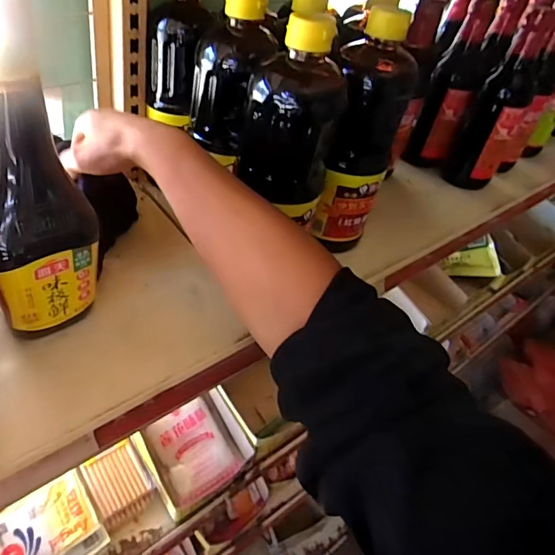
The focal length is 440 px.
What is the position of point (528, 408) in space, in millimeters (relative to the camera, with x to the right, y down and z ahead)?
(681, 350, 1446)

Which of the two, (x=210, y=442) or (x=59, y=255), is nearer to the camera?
(x=59, y=255)

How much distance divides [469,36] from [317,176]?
39.2 cm

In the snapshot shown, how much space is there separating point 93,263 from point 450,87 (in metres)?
0.555

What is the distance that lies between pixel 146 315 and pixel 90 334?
0.173 feet

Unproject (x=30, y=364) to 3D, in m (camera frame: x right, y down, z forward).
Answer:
(-0.202, 0.070, 0.344)

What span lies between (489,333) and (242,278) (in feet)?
4.102

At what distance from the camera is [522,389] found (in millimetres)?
1456

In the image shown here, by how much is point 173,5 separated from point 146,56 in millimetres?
61

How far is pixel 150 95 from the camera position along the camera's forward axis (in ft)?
1.534

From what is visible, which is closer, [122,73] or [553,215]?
[122,73]

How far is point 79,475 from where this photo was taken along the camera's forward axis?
0.580m

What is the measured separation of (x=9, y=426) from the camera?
30.6 cm

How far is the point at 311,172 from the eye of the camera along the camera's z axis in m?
0.381

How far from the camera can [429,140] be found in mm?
688

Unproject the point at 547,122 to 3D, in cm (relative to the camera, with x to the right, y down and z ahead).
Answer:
(40.9, -24.5, 73.7)

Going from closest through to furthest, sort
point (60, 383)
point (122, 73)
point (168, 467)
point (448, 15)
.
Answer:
point (60, 383)
point (122, 73)
point (168, 467)
point (448, 15)

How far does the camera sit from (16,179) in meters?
0.264

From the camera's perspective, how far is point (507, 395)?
4.846ft

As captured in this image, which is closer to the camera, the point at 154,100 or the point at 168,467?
the point at 154,100

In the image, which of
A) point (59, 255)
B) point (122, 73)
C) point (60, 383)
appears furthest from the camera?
point (122, 73)

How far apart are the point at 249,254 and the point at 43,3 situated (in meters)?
0.390

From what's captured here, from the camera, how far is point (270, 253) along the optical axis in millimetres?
316
